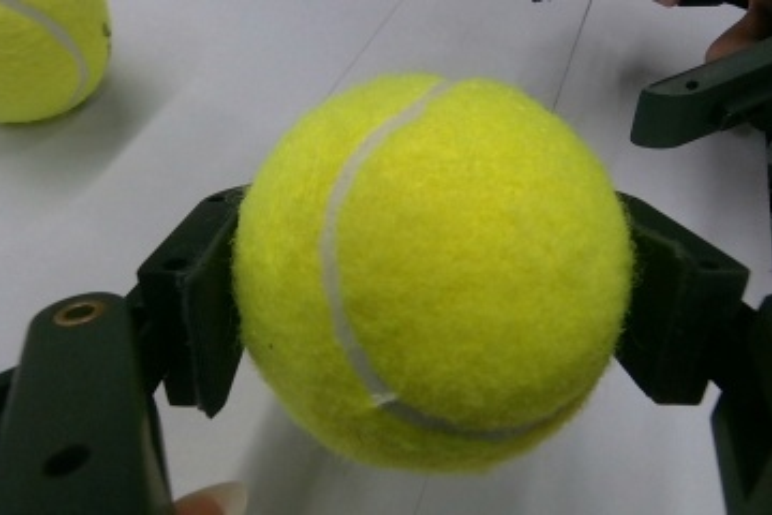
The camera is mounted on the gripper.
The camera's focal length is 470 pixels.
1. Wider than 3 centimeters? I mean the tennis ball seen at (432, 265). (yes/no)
yes
